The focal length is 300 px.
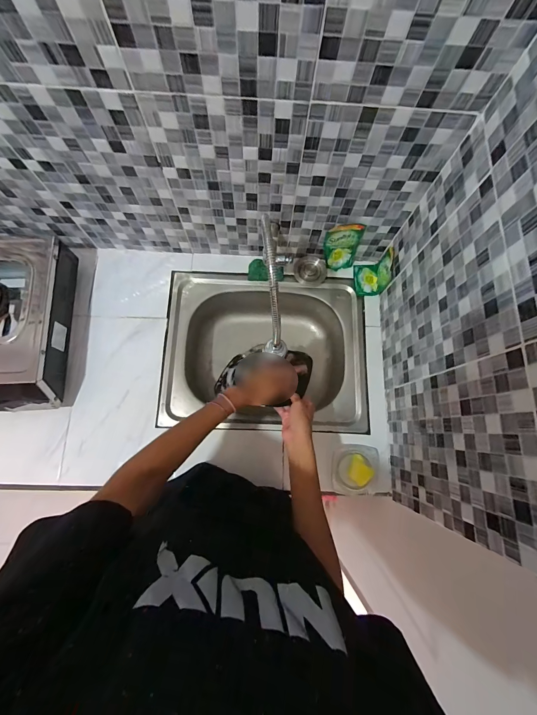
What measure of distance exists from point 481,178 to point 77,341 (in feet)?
2.78

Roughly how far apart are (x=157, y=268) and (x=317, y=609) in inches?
30.22

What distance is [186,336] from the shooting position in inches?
29.95

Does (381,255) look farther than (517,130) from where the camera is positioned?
Yes

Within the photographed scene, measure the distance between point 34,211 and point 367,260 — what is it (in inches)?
31.09

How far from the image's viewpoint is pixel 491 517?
0.39 metres

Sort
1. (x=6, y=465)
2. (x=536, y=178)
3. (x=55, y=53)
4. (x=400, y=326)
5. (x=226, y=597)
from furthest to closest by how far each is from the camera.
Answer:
(x=6, y=465), (x=400, y=326), (x=55, y=53), (x=536, y=178), (x=226, y=597)

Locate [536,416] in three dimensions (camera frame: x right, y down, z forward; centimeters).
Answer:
(29.4, 6.5, 33.0)

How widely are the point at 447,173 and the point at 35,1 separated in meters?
0.59

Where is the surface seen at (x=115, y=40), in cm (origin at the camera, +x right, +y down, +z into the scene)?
(-18.4, -38.3, 36.3)

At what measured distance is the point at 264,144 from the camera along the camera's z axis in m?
0.49

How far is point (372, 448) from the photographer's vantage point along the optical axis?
69.6 cm

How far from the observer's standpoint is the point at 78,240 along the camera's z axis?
75.2 centimetres

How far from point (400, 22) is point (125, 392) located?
30.10 inches

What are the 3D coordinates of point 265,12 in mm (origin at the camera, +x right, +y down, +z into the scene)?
(-3, -385, 335)

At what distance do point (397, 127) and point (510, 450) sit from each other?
479 mm

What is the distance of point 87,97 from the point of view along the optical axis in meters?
0.43

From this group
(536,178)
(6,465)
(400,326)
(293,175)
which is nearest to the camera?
(536,178)

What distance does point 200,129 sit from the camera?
1.530 ft

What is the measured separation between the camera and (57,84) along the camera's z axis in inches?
16.11

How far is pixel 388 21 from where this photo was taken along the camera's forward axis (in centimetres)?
33.9

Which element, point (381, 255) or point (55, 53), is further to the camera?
point (381, 255)

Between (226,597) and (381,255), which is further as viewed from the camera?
(381,255)
